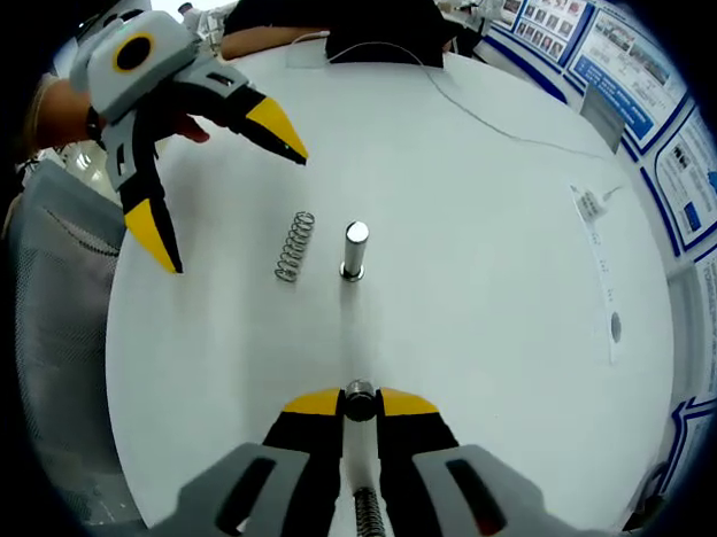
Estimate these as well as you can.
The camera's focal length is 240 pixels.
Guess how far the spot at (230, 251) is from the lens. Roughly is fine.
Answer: It's about 17 centimetres away.
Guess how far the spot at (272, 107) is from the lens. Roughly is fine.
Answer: It's about 11 centimetres away.
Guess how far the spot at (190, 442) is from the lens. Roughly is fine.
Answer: It's about 11 centimetres away.
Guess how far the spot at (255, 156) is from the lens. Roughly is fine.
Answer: It's about 21 centimetres away.
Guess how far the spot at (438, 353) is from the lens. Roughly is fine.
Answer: It's about 16 centimetres away.
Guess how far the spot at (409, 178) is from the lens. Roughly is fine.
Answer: It's about 21 centimetres away.
